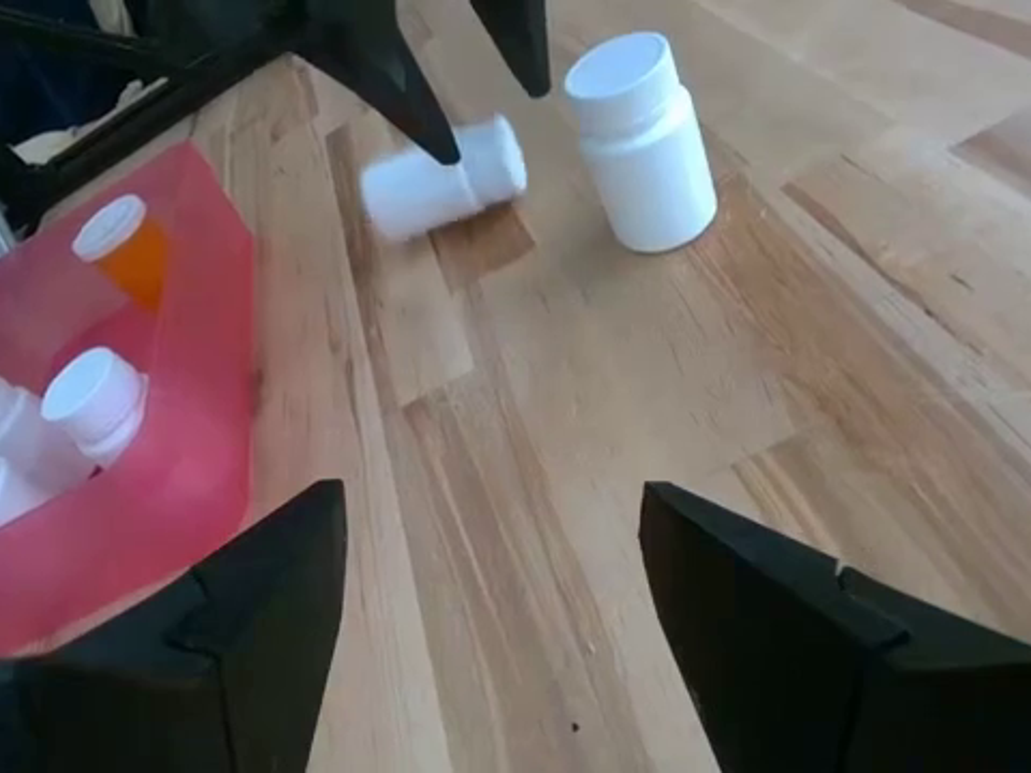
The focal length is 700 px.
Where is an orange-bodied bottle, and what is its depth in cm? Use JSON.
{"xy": [121, 239], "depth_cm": 36.8}
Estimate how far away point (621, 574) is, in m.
0.199
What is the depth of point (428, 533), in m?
0.239
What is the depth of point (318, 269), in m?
0.380
